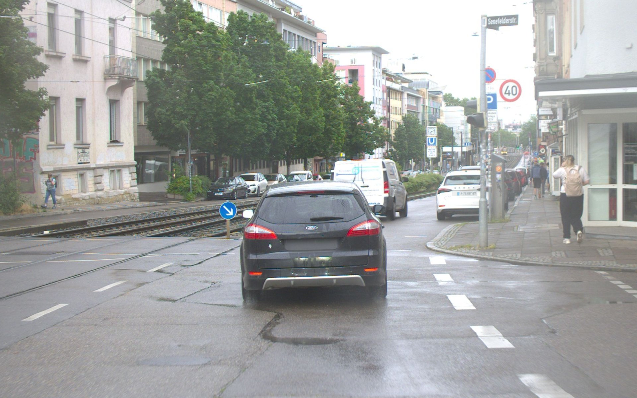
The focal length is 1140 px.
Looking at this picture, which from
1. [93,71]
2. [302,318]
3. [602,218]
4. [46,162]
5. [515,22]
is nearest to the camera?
[302,318]

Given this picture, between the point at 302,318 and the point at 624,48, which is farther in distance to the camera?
the point at 624,48

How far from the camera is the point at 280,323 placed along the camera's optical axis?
12323 millimetres

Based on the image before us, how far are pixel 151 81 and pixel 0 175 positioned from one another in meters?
29.7

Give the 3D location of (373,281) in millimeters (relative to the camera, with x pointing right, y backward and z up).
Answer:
(650, -13008, -988)

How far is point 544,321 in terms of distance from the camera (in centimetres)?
1204

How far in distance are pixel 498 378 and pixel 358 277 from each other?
4.42 metres

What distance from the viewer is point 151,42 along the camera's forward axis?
7415cm

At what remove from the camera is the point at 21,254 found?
71.1 feet

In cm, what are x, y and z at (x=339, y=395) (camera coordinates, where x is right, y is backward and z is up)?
(17, -818, -144)

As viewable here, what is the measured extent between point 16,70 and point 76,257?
23.5 meters

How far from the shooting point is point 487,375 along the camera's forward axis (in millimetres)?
8981

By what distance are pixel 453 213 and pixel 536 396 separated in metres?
24.9

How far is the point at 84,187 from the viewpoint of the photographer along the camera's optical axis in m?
55.1

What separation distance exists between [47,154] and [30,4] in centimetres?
861

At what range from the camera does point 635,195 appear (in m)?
22.2

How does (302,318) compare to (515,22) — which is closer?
(302,318)

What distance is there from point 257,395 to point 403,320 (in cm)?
450

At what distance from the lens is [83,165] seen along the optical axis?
5487 cm

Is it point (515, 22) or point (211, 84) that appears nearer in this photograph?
point (515, 22)

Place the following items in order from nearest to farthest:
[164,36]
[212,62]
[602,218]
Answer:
[602,218], [212,62], [164,36]

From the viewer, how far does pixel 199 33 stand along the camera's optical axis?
70100mm

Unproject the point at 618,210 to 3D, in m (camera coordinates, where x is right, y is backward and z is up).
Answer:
(5.97, -22.43, -0.30)
